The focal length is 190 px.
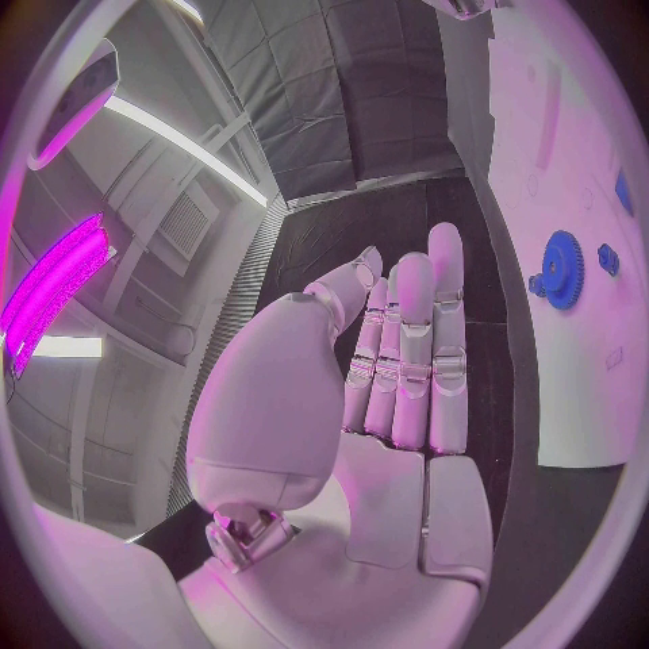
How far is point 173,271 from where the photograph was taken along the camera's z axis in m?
1.478

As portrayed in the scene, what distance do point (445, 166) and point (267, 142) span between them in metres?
1.092

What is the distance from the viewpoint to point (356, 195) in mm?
1105

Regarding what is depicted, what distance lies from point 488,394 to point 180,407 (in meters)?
2.165

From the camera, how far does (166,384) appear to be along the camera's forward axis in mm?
1300

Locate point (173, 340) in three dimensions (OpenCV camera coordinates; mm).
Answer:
(-1518, 110, 1435)

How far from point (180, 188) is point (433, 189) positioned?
6.383 feet

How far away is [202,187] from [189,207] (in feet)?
0.840

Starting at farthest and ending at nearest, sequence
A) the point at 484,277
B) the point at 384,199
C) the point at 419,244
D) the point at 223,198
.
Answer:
the point at 223,198
the point at 384,199
the point at 419,244
the point at 484,277

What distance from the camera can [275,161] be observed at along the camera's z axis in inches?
37.29

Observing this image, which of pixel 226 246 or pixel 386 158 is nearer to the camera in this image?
pixel 386 158

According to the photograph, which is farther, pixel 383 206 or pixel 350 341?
pixel 383 206

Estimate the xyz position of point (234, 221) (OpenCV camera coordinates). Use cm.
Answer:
(-112.3, -102.1, 191.9)

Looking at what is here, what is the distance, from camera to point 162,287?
4.575ft

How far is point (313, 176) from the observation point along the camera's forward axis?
1.022m

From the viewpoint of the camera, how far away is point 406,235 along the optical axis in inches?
33.05

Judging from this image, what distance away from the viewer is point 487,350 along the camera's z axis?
0.562 m

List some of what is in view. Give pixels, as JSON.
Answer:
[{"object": "gear", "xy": [560, 257]}]
